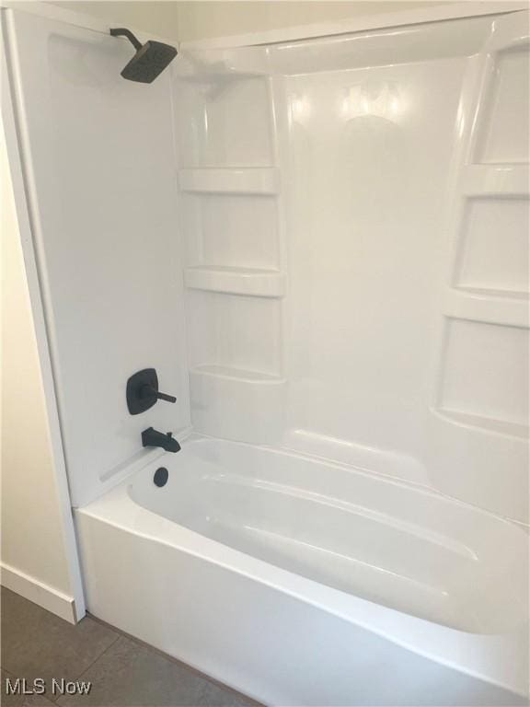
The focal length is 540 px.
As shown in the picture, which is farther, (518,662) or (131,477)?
(131,477)

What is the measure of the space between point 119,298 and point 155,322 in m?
0.19

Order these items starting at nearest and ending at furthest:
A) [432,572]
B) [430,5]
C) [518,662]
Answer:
[518,662] → [430,5] → [432,572]

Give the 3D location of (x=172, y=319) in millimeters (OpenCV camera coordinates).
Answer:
(-320, -116, 1856)

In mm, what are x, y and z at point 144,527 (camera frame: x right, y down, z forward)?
(-338, 484, 1498)

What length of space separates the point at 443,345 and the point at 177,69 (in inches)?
46.3

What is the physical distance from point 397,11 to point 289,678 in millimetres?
1711

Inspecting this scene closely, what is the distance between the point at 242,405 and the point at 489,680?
1115 millimetres

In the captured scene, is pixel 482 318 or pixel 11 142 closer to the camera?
pixel 11 142

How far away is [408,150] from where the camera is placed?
4.93ft

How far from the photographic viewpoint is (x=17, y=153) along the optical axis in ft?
4.18

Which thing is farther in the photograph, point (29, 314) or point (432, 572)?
point (432, 572)

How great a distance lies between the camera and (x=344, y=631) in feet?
3.99

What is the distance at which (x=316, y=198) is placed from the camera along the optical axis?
165cm

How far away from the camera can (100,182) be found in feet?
4.88

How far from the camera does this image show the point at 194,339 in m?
1.96

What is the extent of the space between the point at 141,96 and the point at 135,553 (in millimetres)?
1322

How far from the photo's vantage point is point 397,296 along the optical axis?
5.33ft

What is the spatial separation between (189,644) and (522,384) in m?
1.19

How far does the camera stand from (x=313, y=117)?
5.21ft

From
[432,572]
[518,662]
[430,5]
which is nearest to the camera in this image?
[518,662]

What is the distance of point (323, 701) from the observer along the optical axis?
130 cm

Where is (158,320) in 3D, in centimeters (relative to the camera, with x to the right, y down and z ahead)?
(-36, -11, 179)
